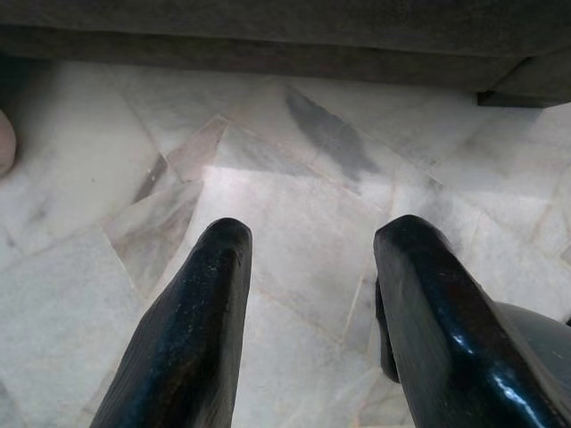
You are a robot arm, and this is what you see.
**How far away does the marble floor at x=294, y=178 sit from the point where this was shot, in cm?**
66.5 cm.

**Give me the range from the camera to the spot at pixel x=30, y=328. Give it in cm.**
65.5 cm.

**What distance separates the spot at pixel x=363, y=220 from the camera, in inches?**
25.6 in.

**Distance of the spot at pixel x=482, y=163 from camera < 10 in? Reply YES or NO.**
NO.

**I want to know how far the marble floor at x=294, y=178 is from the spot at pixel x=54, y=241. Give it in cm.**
46.2 cm.

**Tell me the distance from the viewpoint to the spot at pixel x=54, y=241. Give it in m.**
0.674 m.

